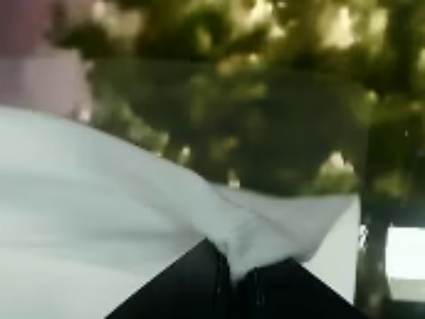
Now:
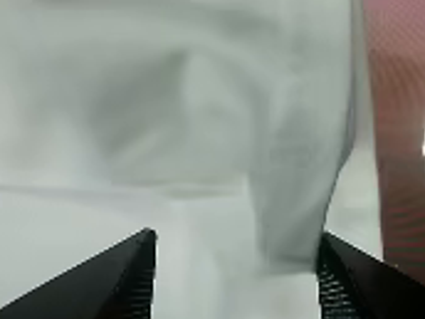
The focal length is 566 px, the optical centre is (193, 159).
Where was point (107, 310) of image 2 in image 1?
on the gripper
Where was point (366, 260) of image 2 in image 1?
on the gripper
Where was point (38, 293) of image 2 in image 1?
on the gripper
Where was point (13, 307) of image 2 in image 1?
on the gripper
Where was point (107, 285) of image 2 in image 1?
on the gripper
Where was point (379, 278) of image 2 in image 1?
on the gripper
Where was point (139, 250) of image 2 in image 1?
on the gripper
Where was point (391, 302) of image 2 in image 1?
on the gripper
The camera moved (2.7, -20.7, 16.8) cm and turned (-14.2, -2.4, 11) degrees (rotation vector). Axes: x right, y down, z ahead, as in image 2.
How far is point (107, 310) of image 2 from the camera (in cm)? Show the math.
In image 1: it moves with the camera, so can't triangulate
Depth ≈ 12.2 cm
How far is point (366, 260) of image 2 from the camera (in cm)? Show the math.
In image 1: it moves with the camera, so can't triangulate
Depth ≈ 13.8 cm
